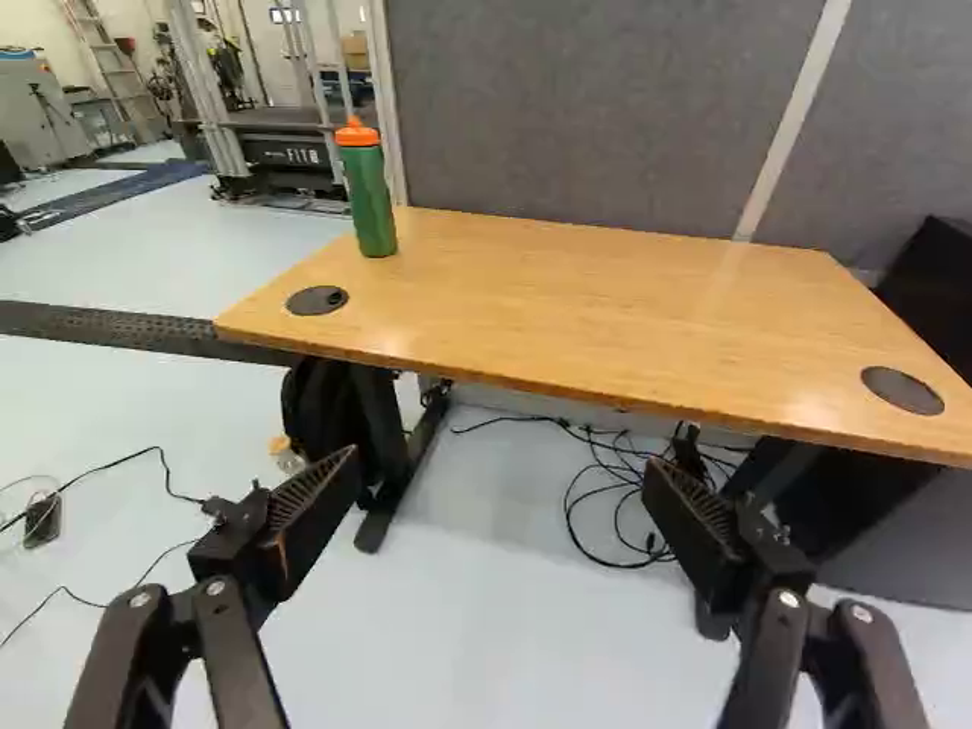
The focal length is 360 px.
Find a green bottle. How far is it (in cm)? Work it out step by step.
Location: (359, 143)
Opposite edges: (350, 190), (385, 182)
Span in the image = sqrt((385 - 350)**2 + (190 - 182)**2) = 36 px
Physical span ~ 6.3 cm
Distance from the camera = focal length * physical span / span in the image = 360 * 6.3 / 36 = 63.0 cm
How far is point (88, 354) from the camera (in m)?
1.584
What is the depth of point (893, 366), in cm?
51.4
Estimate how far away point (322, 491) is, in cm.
14.5
